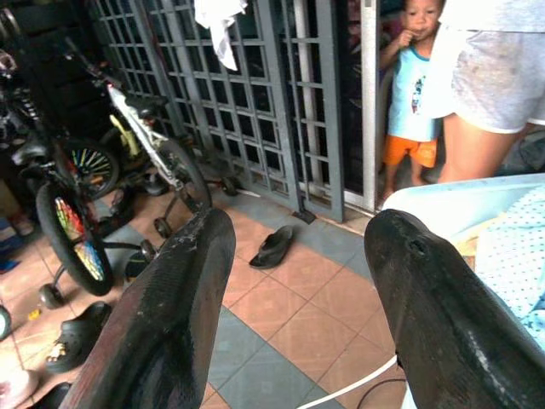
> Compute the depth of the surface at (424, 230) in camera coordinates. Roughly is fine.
Roughly 3 in from the viewpoint.
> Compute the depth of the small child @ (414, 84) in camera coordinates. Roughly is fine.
Roughly 44 in from the viewpoint.
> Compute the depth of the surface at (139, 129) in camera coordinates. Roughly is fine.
Roughly 61 in from the viewpoint.
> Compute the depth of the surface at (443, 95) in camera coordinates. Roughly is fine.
Roughly 27 in from the viewpoint.
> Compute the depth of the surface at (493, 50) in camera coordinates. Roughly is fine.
Roughly 23 in from the viewpoint.
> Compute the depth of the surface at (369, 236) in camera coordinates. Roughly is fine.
Roughly 4 in from the viewpoint.
